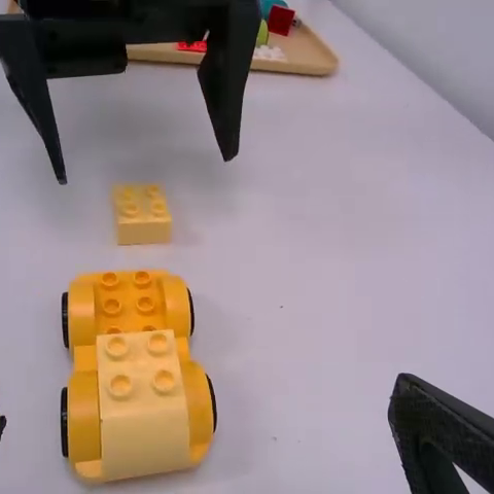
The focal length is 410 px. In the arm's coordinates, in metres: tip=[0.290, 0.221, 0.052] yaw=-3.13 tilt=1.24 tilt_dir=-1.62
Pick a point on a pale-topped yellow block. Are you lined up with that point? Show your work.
Pale-topped yellow block: at (143, 220)
Spot straight below the gripper: below the image
Error right in the image ≈ -0.017 m
Error up in the image ≈ 0.138 m
Image right, in the arm's axes = (cos(yaw), sin(yaw)) = (cos(-3.13), sin(-3.13)) = (-1.000, -0.012)
Image up, in the arm's axes = (-sin(yaw), cos(yaw)) = (0.012, -1.000)
Move = error right * image right + error up * image up = -0.017 * (-1.000, -0.012) + 0.138 * (0.012, -1.000) = (0.019, -0.138) m
Goal = tip + move = (0.290, 0.221) + (0.019, -0.138) = (0.309, 0.083) m
Distance to move = sqrt(0.019^2 + (-0.138)^2) = 0.139 m
Lined up (within 0.02 m)? 0.139 >= 0.02, so no
